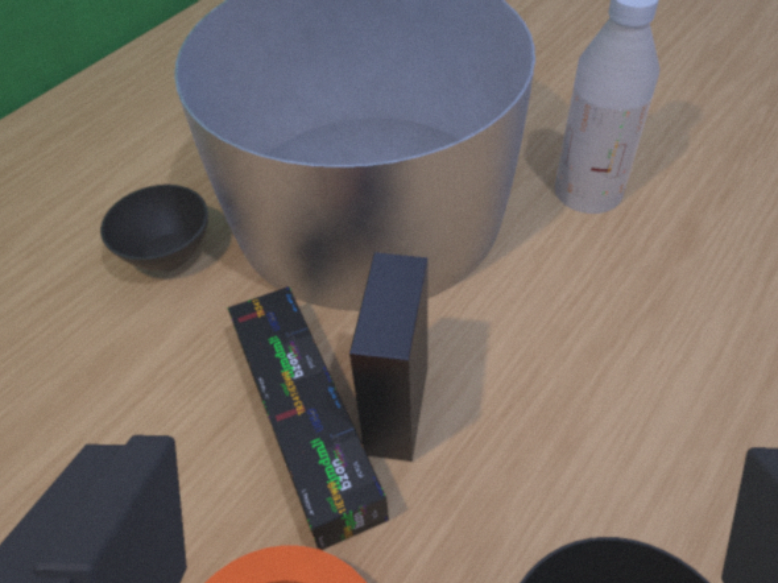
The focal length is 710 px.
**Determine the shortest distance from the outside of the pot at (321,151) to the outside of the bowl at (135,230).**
~0.4 inches

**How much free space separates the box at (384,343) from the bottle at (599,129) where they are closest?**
~7.8 inches

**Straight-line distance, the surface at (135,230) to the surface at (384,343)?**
~11.5 inches

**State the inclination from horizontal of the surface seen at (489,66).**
~87 degrees

